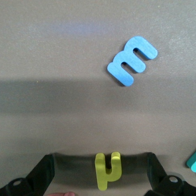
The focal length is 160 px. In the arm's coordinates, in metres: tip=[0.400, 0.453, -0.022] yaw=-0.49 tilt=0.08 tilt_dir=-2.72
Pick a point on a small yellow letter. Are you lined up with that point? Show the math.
Small yellow letter: pixel (101, 173)
Where the gripper would land: (100, 156)
Gap right in the picture ≈ 0.002 m
Gap up in the picture ≈ -0.002 m
Picture right, in the arm's axes = (cos(yaw), sin(yaw)) = (cos(-0.49), sin(-0.49)) = (0.882, -0.471)
Picture up, in the arm's axes = (-sin(yaw), cos(yaw)) = (0.471, 0.882)
Move = gap right · picture right + gap up · picture up = 0.002 · (0.882, -0.471) + (-0.002) · (0.471, 0.882) = (0.001, -0.003) m
Goal = tip + move = (0.400, 0.453) + (0.001, -0.003) = (0.401, 0.450) m
Distance to move = √(0.001² + (-0.003)²) = 0.003 m
Lined up (within 0.02 m)? 0.003 < 0.02, so yes
